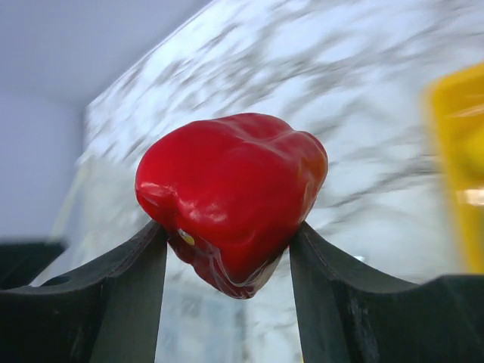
Side to side, the width of the red pepper is about 65mm.
The red pepper has a depth from the camera of 101mm.
